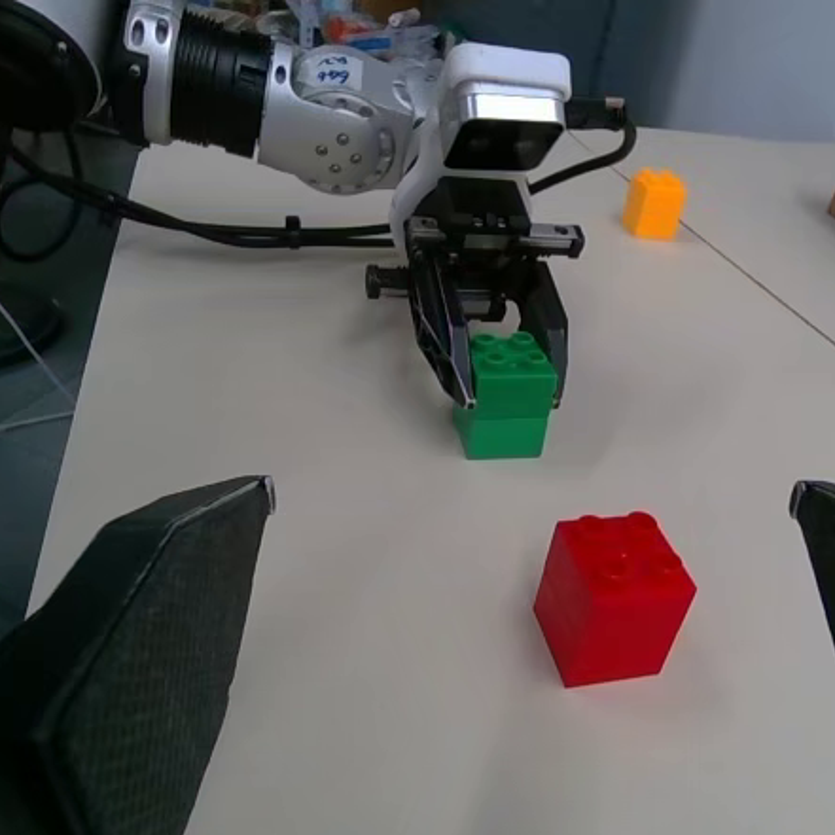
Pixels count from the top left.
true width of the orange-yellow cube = 40 mm
